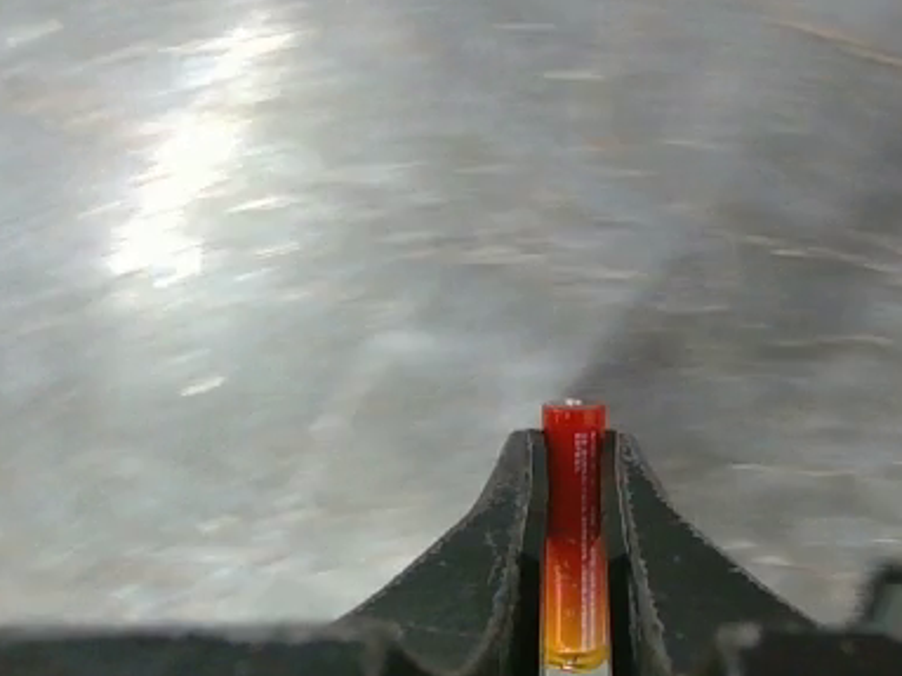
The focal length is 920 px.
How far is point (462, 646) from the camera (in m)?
0.070
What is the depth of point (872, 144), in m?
0.158
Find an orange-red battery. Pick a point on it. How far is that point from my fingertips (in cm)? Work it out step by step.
Where the fingertips would meet: at (573, 453), depth ~ 14.9 cm
Orange-red battery: at (573, 422), depth ~ 14.2 cm
Ahead = object depth - fingertip depth = 14.2 - 14.9 = -0.7 cm
Right of the fingertips ~ 0.0 cm
Down from the fingertips ~ -0.6 cm
Total distance = sqrt(ahead**2 + right**2 + down**2) = sqrt((-0.7)**2 + 0.0**2 + (-0.6)**2) = 0.9 cm
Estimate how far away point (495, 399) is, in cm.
16.4
